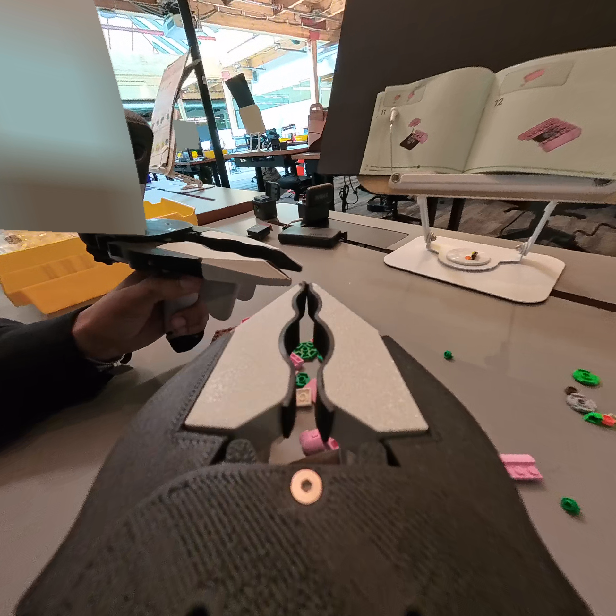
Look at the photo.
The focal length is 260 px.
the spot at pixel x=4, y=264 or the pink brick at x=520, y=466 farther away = spot at pixel x=4, y=264
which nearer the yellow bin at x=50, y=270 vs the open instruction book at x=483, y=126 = open instruction book
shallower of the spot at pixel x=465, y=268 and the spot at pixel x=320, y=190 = spot at pixel x=465, y=268
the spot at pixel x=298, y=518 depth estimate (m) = 0.05
